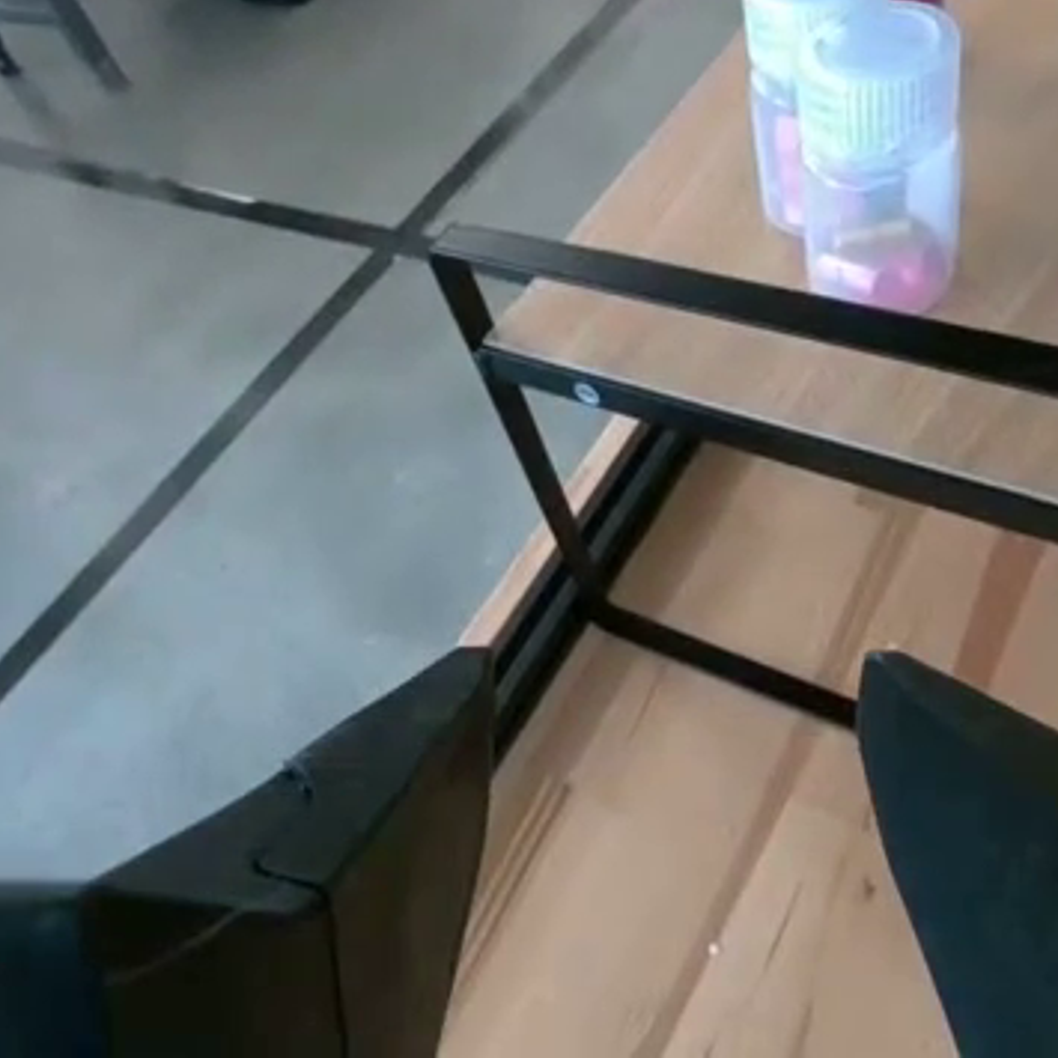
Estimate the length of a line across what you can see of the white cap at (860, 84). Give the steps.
Real size ≈ 3.3 cm
Endpoints: (797, 84), (958, 84)
Size in the image = 958 - 797 = 161 px
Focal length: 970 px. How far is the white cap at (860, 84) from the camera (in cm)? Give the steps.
Depth = focal length × real size / size in the image = 970 × 3.3 / 161 = 19.9 cm
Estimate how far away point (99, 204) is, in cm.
248.0
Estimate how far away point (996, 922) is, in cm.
7.7
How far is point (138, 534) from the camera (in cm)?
172.8
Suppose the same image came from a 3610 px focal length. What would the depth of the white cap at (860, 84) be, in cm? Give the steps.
Depth = focal length × real size / size in the image = 3610 × 3.3 / 161 = 74.0 cm
